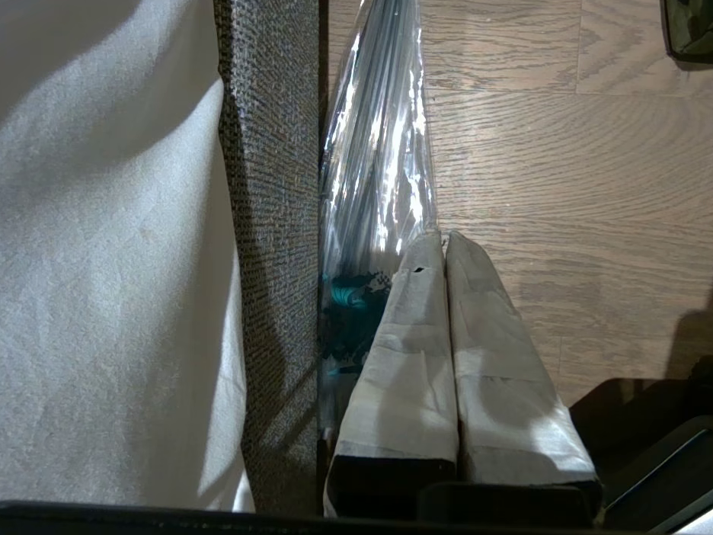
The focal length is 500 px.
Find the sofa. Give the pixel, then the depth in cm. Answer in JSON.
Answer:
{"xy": [273, 220], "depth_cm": 29.0}

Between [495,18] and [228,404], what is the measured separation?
0.480m

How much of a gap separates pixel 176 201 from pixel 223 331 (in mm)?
56

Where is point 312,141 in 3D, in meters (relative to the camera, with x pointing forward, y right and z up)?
(0.394, -0.033, 0.100)

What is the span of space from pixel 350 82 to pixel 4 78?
42.9 centimetres

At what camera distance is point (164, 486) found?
0.145m

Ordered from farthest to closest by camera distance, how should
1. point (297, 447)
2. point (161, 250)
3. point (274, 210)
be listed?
1. point (297, 447)
2. point (274, 210)
3. point (161, 250)

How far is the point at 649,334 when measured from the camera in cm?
51.9

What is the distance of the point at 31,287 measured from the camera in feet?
0.353

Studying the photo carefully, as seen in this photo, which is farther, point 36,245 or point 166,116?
point 166,116

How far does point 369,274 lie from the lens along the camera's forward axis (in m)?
0.476

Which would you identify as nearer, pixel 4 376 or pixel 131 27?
pixel 4 376

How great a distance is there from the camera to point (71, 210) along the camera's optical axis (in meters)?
0.122

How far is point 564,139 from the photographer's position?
0.508 m

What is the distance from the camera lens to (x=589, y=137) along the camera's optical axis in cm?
50.5

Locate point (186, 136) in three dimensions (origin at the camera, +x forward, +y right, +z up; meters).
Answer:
(0.179, -0.059, 0.046)

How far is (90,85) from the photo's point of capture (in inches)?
5.02

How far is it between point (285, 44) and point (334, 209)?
0.659 feet
